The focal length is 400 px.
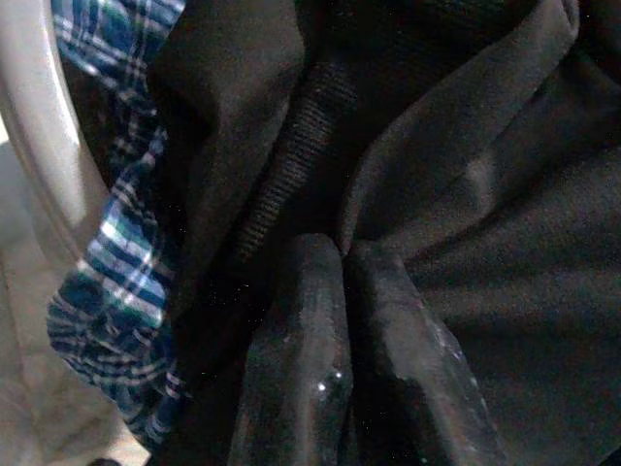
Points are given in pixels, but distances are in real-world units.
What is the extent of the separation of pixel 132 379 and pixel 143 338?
0.077 feet

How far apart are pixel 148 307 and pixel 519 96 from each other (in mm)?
103

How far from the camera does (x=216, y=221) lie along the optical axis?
94 millimetres

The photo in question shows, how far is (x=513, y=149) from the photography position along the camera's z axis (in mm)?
98

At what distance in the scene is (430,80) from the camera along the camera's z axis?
89mm

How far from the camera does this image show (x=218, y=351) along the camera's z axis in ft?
0.33

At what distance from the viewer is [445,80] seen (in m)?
0.09

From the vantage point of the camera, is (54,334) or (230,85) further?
(54,334)

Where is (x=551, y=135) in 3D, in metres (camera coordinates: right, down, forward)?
(0.059, -0.024, 0.096)

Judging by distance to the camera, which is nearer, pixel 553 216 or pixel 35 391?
pixel 553 216

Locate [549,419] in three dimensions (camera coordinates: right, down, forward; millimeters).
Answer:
(59, 47, 97)

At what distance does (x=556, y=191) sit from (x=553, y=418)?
0.06 meters

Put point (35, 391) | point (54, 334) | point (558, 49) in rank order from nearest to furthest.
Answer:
1. point (558, 49)
2. point (54, 334)
3. point (35, 391)

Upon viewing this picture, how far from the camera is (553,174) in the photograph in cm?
9.6

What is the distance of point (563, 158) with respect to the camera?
9.6 cm

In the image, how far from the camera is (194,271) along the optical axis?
0.10 m

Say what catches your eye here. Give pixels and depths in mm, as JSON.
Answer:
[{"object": "blue plaid shirt", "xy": [107, 244], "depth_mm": 99}, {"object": "black garment", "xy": [465, 175], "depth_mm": 93}]
